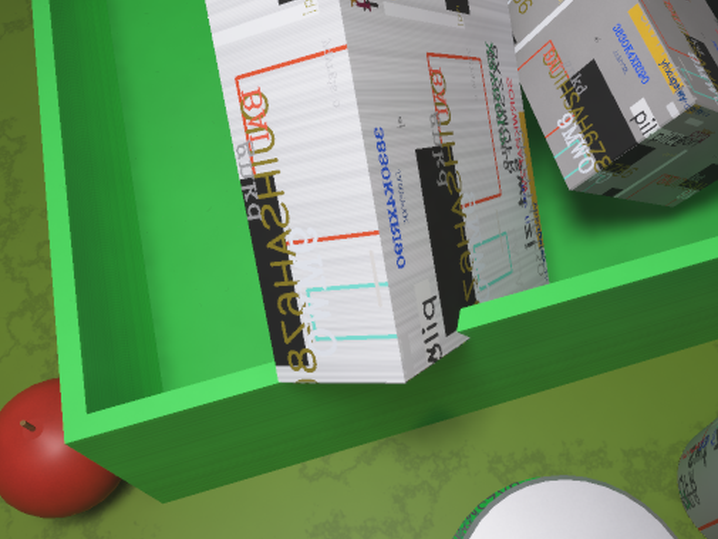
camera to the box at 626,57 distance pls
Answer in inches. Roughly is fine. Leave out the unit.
13
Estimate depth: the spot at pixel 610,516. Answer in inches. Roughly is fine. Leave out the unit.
10
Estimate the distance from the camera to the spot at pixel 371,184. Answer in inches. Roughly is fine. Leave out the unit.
10
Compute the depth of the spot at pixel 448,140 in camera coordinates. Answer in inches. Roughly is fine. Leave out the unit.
12
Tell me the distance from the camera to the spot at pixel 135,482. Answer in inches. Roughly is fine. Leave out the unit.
13
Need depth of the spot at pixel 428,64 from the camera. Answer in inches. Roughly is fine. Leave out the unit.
11
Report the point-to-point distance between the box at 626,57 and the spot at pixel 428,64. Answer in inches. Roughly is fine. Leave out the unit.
4
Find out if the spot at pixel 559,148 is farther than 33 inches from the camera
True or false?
False
